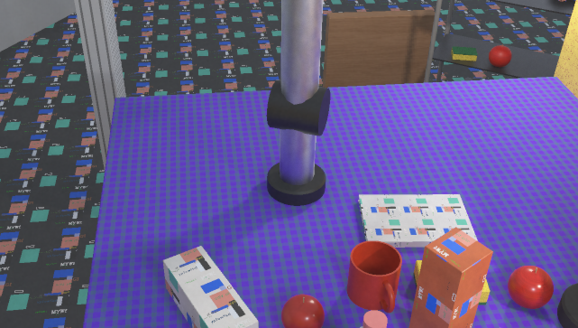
How far is the book at [412, 218] away from the surface at [272, 242]? Roughly is fine. Reply in plain English. -> The distance from the book at [412, 218] to the surface at [272, 242] is 1 foot.
Estimate how far from the lens the box at [211, 306] is. Roughly is fine. Reply in plain English. -> The z-distance from the camera to the box at [211, 306] is 3 feet.
Measure the straight-line distance from the surface at [179, 302] to the surface at [29, 192]. Roughly is fine. Reply in plain English. -> A straight line from the surface at [179, 302] to the surface at [29, 192] would be 6 feet long.
In this photo, does the surface at [460, 155] lie less than 2 feet from the point the shot was taken from? -> Nope.
The surface at [460, 155] from the surface at [370, 42], distance? Roughly is fine. Reply in plain English. -> The surface at [370, 42] lies at a distance from the surface at [460, 155] of about 5 feet.
Who's closer to the camera, the book at [412, 218] or the surface at [370, 42]? Reply in plain English. -> Of the surface at [370, 42] and the book at [412, 218], the one nearer the lens is the book at [412, 218].
Relative to the camera, is the surface at [296, 92] nearer than the surface at [256, 126]? -> Yep.
What's the camera's distance to the surface at [29, 192]? Roughly is fine. Reply in plain English. -> From the lens, the surface at [29, 192] is about 9 feet away.
